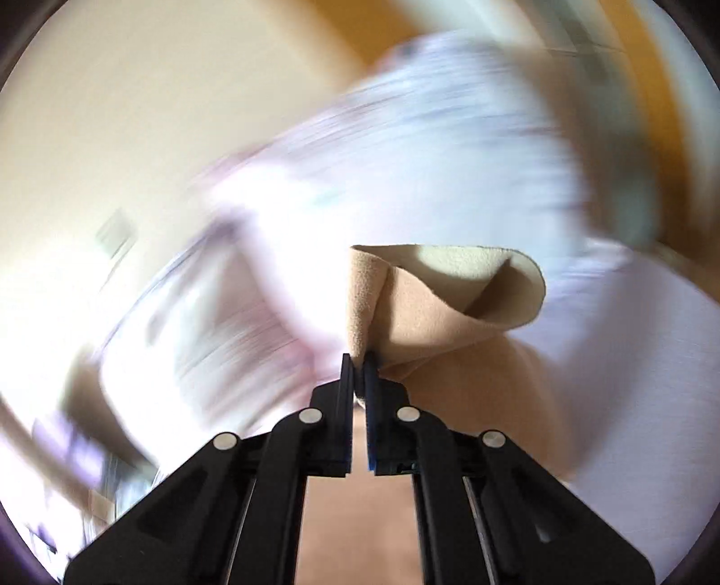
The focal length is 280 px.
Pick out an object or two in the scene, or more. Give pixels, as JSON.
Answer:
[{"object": "tan garment", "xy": [432, 306]}]

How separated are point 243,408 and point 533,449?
0.367 meters

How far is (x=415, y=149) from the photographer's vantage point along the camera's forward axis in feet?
0.711

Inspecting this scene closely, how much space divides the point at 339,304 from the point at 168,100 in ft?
1.482

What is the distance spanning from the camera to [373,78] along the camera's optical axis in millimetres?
206

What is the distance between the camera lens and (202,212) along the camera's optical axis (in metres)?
0.401

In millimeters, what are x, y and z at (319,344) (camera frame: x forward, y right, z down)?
(361, -52, 67)

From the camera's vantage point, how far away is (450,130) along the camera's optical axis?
0.203 metres

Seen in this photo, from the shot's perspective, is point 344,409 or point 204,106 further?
point 204,106

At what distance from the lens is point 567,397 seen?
0.199 meters

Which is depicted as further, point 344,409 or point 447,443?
point 344,409

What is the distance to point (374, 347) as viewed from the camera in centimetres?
11.7

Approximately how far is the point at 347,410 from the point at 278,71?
1.427 feet

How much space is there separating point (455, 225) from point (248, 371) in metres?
0.324

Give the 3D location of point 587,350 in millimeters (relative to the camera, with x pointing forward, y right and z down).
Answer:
(215, 243, 60)

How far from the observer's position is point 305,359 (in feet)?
1.201

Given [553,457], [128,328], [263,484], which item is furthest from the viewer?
[128,328]

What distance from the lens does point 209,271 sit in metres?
0.339
